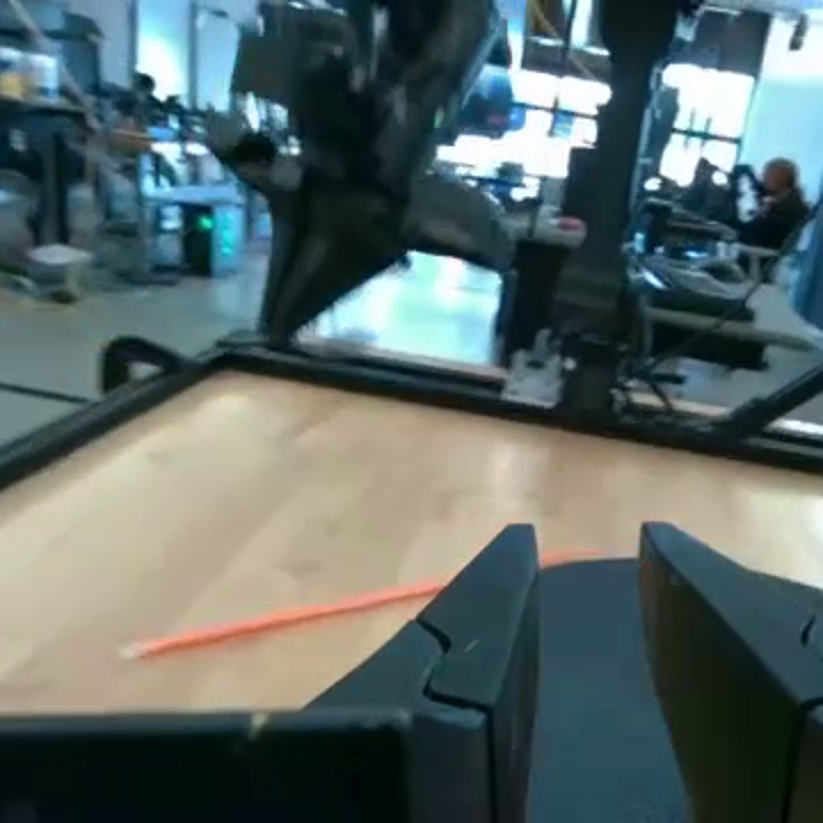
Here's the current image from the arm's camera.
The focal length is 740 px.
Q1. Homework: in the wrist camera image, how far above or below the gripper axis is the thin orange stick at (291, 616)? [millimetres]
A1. down: 174

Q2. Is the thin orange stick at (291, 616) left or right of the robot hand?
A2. left

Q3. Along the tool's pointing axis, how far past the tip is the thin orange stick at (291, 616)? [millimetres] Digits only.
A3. 231

